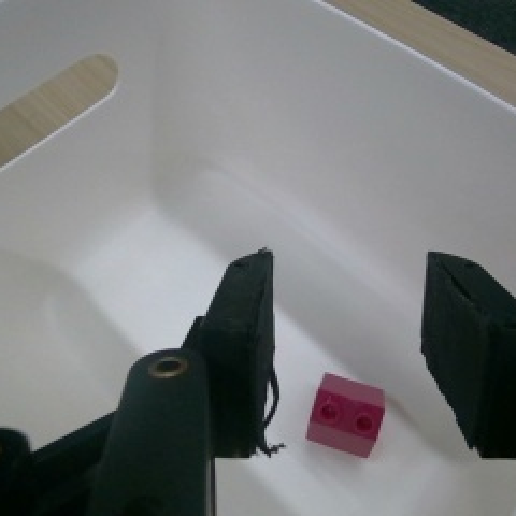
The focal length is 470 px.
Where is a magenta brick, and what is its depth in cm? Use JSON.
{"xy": [347, 413], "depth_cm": 22.0}
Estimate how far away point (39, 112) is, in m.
0.349
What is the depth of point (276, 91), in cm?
23.0
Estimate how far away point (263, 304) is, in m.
0.085
